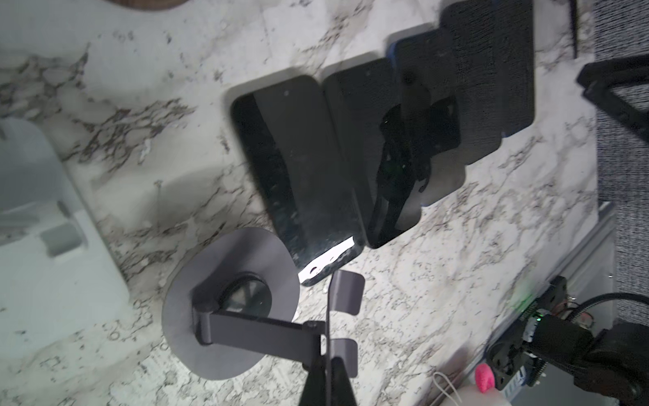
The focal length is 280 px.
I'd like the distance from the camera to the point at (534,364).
0.434 m
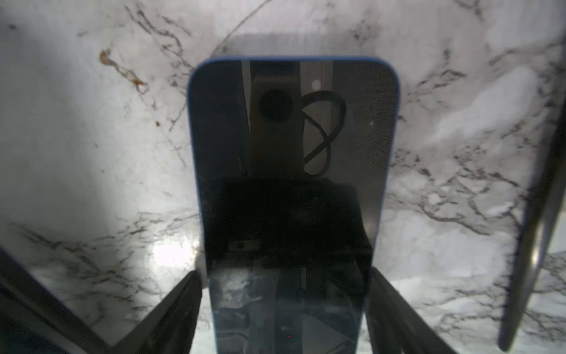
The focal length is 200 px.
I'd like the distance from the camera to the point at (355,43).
0.070 m
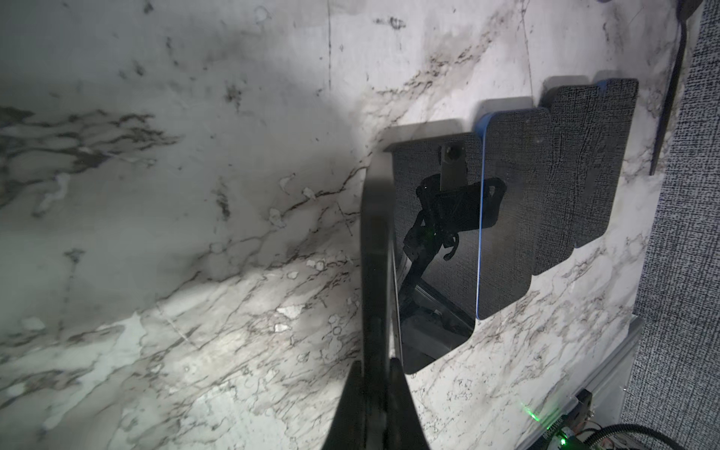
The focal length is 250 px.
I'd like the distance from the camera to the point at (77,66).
0.079 m
